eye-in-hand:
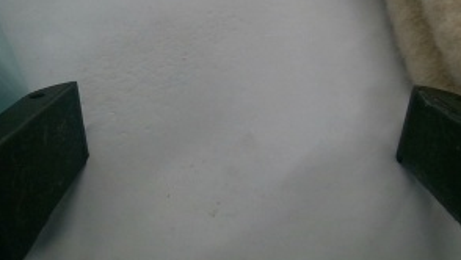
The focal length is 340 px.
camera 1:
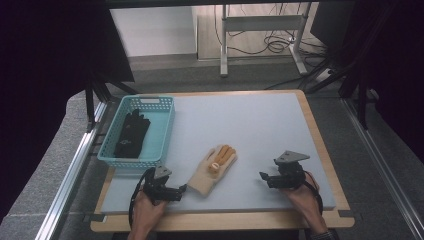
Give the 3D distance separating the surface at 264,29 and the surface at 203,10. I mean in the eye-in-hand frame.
roughly 2.3 centimetres
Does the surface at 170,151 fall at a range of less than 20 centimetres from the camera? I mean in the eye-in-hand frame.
yes
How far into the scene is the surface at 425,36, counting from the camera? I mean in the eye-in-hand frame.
roughly 10.3 centimetres
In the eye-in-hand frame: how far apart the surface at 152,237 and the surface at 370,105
roughly 7.5 centimetres
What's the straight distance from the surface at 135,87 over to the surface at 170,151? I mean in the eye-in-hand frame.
roughly 2.4 centimetres
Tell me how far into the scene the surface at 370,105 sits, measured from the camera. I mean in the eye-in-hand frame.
roughly 10.7 centimetres
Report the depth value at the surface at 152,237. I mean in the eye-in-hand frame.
roughly 8.9 centimetres
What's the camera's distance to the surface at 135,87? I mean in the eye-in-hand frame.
roughly 10.5 centimetres
